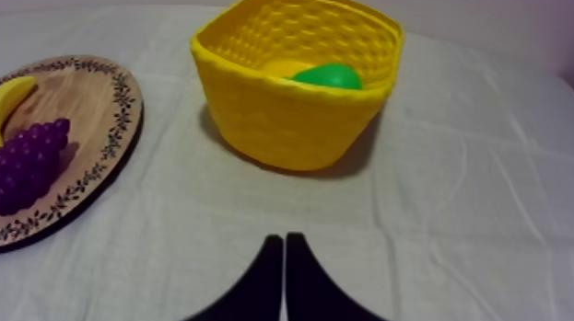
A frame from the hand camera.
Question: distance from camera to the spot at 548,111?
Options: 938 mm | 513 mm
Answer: 513 mm

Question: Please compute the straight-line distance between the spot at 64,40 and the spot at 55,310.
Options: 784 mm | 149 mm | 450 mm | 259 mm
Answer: 450 mm

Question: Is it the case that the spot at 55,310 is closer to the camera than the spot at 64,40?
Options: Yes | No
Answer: Yes

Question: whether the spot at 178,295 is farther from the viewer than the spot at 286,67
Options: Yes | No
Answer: No

